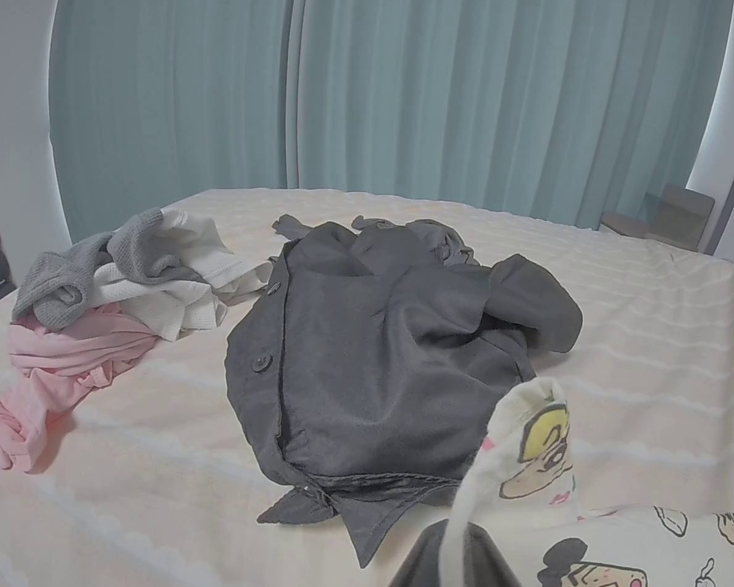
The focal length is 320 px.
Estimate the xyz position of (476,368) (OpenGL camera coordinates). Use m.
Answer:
(0.071, -0.048, -0.197)

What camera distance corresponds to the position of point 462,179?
1.267 m

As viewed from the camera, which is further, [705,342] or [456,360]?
[705,342]

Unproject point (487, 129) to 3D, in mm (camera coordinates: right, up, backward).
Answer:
(429, 657, -1154)

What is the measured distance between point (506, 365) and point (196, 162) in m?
1.647

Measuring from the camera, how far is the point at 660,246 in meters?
0.711

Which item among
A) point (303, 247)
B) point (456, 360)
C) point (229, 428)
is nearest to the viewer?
point (456, 360)

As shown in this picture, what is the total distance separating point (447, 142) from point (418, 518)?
4.325 feet

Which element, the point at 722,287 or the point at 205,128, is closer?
the point at 722,287

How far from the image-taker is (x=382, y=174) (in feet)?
4.345

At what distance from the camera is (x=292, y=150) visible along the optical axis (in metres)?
1.327

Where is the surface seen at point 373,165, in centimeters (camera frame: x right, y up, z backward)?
(1.0, 52.3, -131.5)

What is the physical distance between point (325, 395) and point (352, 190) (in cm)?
131.5

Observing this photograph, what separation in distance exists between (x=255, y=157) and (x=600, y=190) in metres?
1.484

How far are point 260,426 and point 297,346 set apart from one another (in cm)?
4.8

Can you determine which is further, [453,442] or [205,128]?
[205,128]

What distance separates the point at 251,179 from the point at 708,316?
1614 mm

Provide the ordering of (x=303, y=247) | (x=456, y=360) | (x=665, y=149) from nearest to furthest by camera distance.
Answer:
(x=456, y=360), (x=303, y=247), (x=665, y=149)

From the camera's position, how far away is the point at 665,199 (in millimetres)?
997

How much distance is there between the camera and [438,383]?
159 millimetres

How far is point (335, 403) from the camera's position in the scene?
6.12 inches

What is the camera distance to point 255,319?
0.678 feet

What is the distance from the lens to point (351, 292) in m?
0.214
